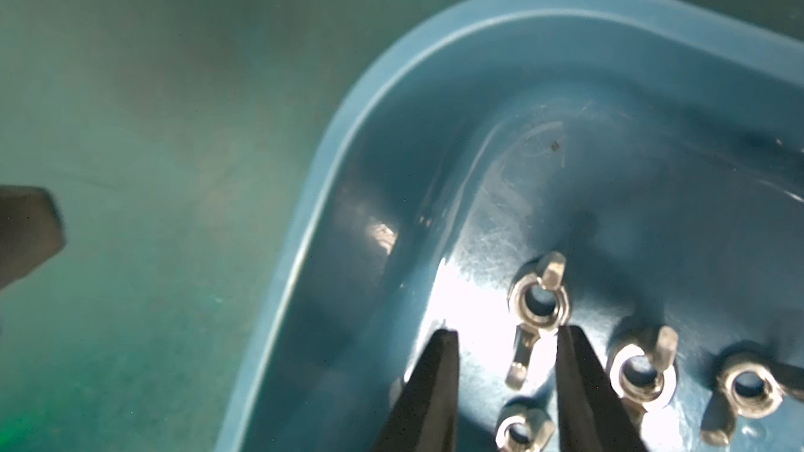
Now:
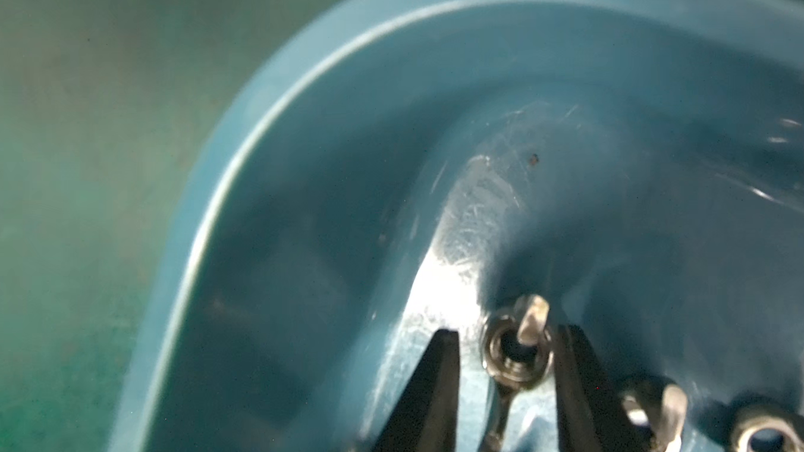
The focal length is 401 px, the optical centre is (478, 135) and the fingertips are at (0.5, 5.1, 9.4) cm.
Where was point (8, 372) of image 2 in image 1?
[104, 324]
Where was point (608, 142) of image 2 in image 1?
[618, 131]
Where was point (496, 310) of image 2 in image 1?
[521, 268]
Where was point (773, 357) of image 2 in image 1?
[756, 315]
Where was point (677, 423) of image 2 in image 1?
[669, 357]
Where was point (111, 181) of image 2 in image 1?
[199, 163]
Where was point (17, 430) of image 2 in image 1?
[109, 375]
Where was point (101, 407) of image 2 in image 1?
[183, 355]
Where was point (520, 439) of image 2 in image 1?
[539, 385]
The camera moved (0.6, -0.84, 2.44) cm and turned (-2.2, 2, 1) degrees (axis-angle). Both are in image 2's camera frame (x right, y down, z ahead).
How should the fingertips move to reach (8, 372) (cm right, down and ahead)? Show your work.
In image 1: (104, 324)
Lens distortion: small
Without the rotation = (104, 324) rotated by (2.2, -2, -1) degrees = (87, 318)
Shift in x = 87 - 8 = 79 px
Pixels from centre = 87 - 478 = -391 px
Depth = (focal length * move right - pixels from centre * move ahead) / shift = (401 * 0.6 - (-391) * 2.44) / 79 = (240.6 - (-954.04)) / 79 = 1194.64 / 79 = 15.1 cm
Right of the camera ≈ -17.8 cm
Down from the camera ≈ 8.3 cm
Offset = (right, down, depth) - fingertips = (-17.8, 8.3, 15.1) - (0.5, 5.1, 9.4) = (-18.3, 3.2, 5.7) cm
Between the fingers? no
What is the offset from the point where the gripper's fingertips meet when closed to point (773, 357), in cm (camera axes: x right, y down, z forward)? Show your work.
In image 1: (756, 315)
Lens distortion: small
Without the rotation = (756, 315) rotated by (2.2, -2, -1) degrees = (734, 288)
Shift in y = 288 - 357 = -69 px
Pixels from centre = 288 - 135 = 153 px
Depth = (focal length * move down - pixels from centre * move ahead) / shift = (401 * (-0.84) - 153 * 2.44) / (-69) = (-336.84 - 373.32) / (-69) = -710.16 / (-69) = 10.3 cm
Right of the camera ≈ 7.6 cm
Down from the camera ≈ 5.4 cm
Offset = (right, down, depth) - fingertips = (7.6, 5.4, 10.3) - (0.5, 5.1, 9.4) = (7.1, 0.3, 0.9) cm
Between the fingers? no
